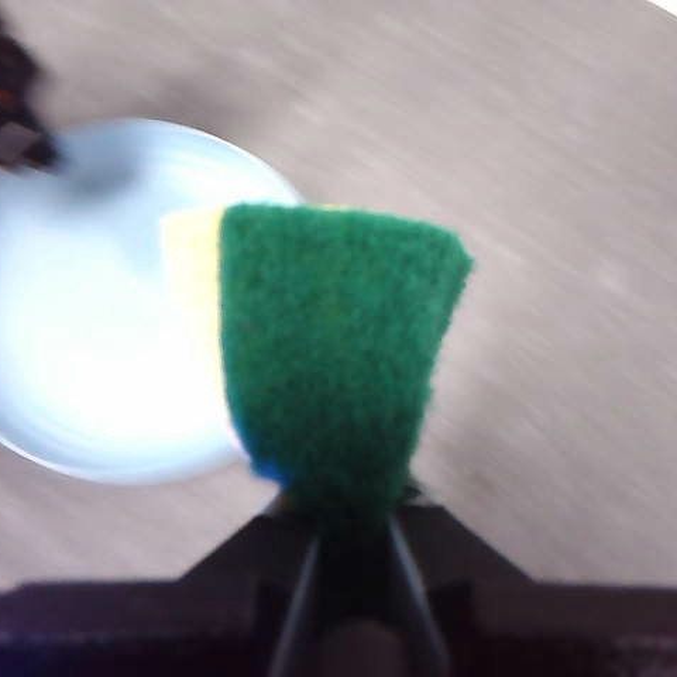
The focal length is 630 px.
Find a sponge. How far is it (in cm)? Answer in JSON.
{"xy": [337, 296], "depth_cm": 9.7}
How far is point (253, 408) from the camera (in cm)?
9.7
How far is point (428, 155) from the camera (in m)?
0.473
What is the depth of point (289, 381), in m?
0.097
